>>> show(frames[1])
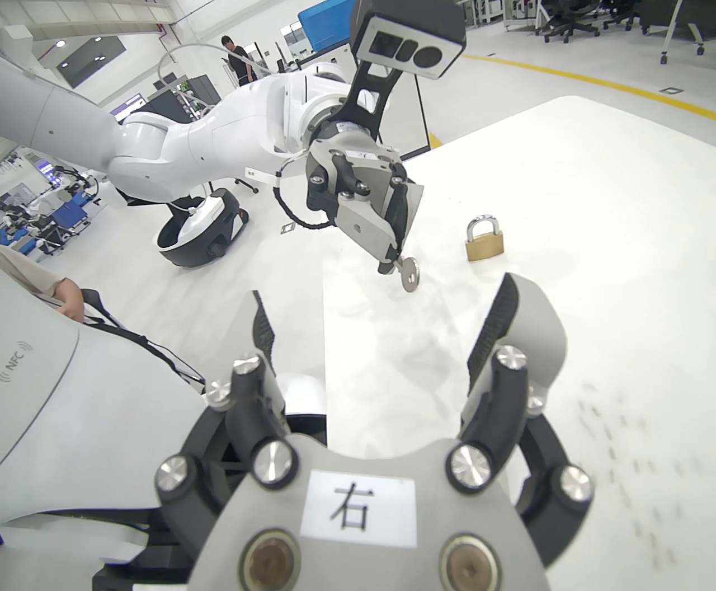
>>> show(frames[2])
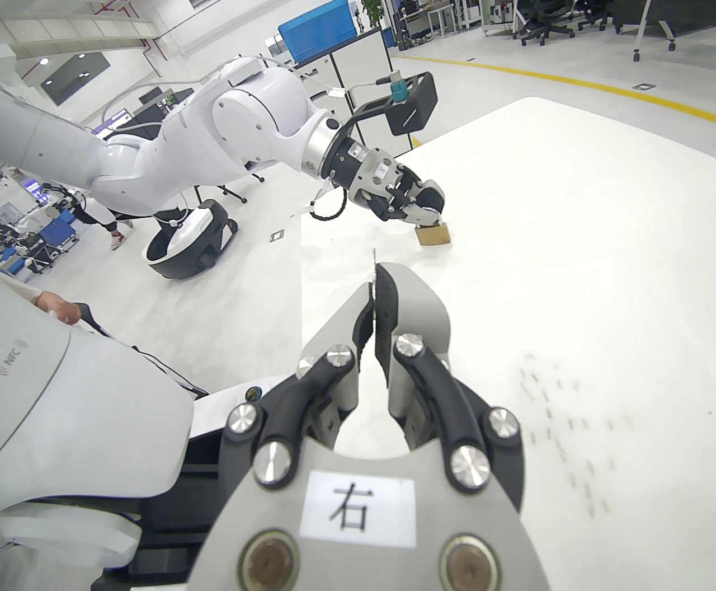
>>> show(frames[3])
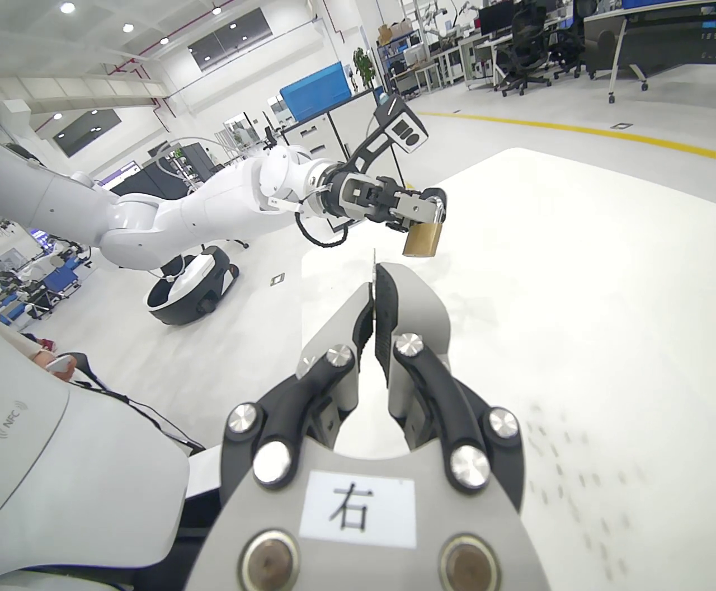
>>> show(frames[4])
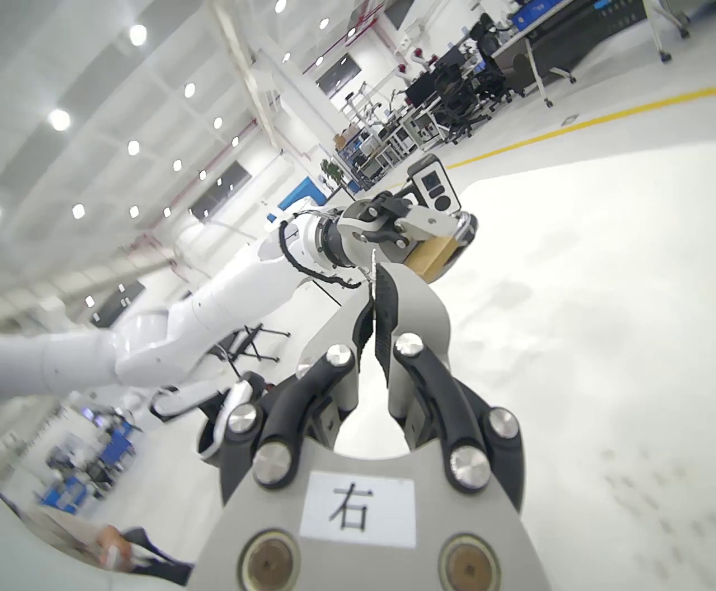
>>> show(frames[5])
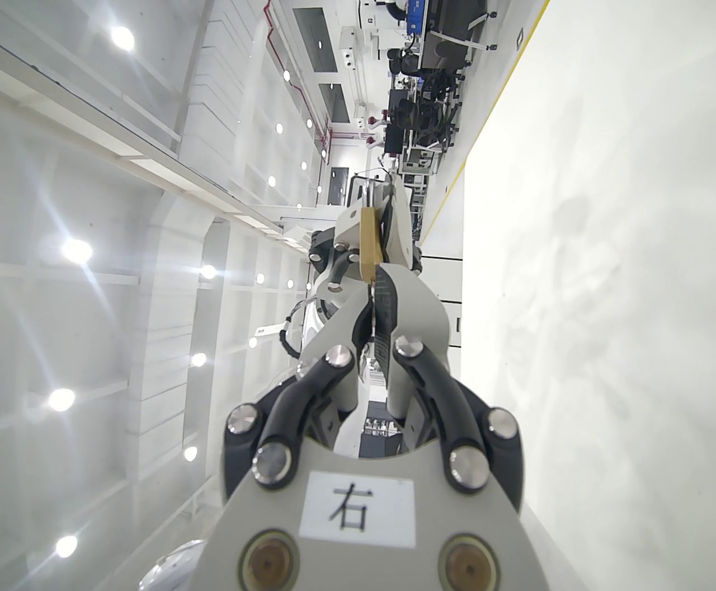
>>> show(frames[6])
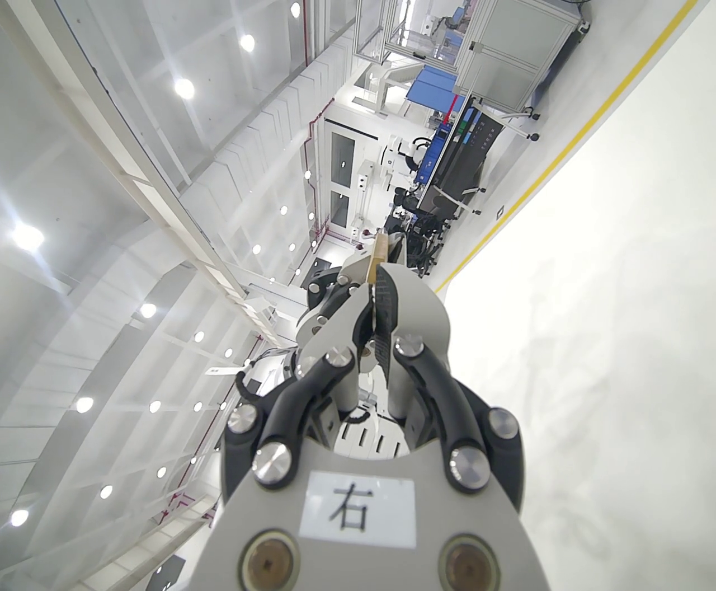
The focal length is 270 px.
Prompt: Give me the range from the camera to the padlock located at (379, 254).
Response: Approx. 0.196 m

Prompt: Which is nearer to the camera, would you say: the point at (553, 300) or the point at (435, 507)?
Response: The point at (435, 507)

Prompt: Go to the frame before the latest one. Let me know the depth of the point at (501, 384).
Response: Approx. 0.412 m

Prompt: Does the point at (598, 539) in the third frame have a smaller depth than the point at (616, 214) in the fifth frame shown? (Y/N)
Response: Y

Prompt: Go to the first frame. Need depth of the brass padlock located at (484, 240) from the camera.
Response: Approx. 0.324 m

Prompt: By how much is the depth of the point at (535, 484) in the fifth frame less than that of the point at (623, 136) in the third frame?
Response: 1.435 m

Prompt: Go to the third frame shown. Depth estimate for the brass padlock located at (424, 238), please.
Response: Approx. 0.273 m

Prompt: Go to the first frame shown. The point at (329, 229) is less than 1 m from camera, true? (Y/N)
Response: Y

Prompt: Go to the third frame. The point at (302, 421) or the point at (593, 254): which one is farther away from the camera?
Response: The point at (593, 254)

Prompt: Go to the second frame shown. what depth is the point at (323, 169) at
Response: Approx. 0.315 m

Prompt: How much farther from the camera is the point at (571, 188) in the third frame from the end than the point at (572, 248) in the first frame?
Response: 0.088 m

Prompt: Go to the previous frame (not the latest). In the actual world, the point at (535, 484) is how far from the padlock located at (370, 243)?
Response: Approx. 0.345 m

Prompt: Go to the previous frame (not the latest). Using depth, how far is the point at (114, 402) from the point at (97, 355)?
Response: Approx. 0.837 m

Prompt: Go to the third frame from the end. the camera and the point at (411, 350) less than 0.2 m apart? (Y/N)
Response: Y

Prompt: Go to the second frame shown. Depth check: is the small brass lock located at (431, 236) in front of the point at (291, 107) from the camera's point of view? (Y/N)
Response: N

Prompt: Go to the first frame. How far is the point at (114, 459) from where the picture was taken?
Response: Approx. 0.260 m

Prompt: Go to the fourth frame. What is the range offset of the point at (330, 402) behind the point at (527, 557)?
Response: Approx. 0.038 m

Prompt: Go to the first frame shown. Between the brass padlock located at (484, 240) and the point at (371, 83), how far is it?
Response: Approx. 0.210 m

